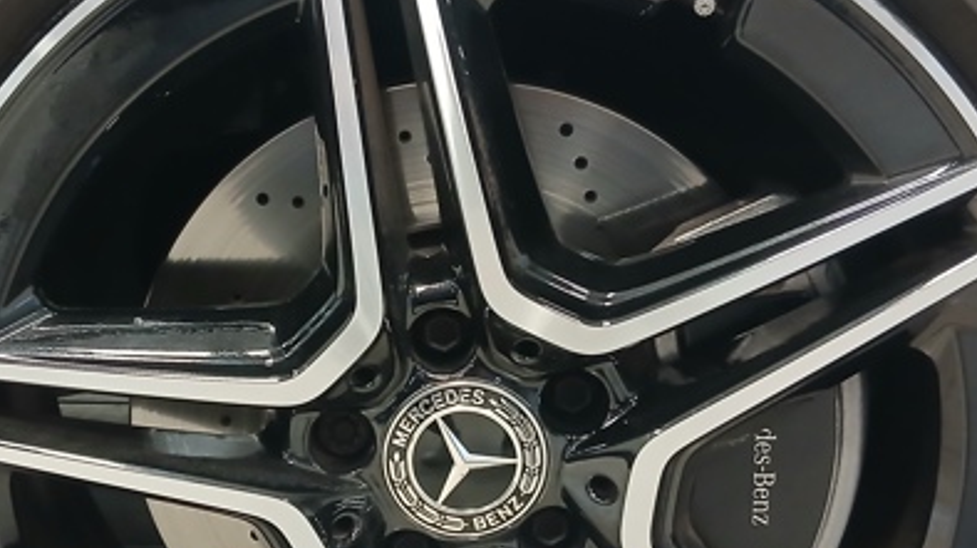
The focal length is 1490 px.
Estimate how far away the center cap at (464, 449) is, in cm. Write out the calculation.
Edges: (382, 459), (547, 459)
True span ≈ 7.6 cm
Span in pixels = 547 - 382 = 165 px
Distance = focal length * true span / span in pixels = 1490 * 7.6 / 165 = 68.6 cm
